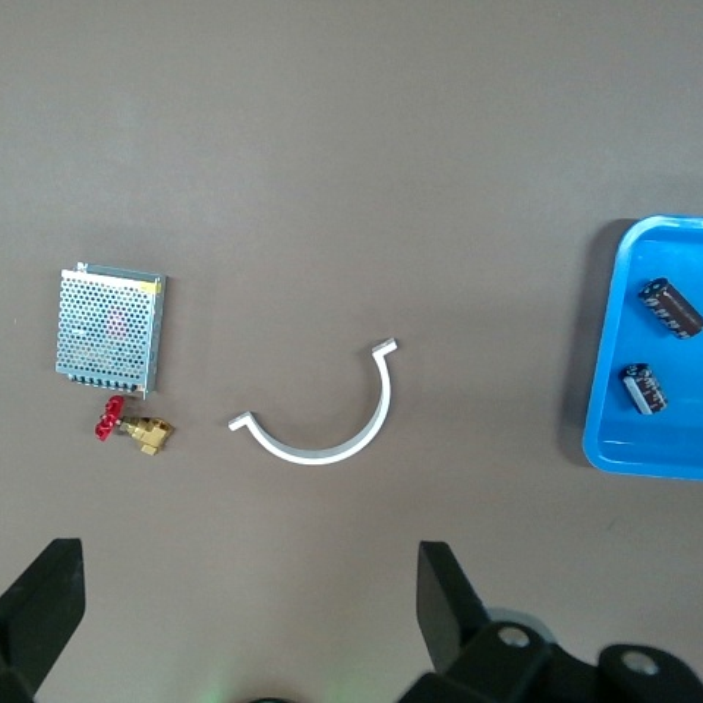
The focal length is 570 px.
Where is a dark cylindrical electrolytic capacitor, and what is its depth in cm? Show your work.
Position in the image: (659, 296)
Endpoints: (649, 284), (696, 334)
Size in the image = √((696 − 649)² + (334 − 284)²) = 69 px
True size ≈ 6.8 cm
Depth = focal length × true size / size in the image = 570 × 6.8 / 69 = 56.2 cm
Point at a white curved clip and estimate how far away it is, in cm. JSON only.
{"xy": [315, 457], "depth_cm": 61.9}
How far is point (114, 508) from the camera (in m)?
0.667
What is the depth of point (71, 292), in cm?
58.5
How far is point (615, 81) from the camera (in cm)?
54.4
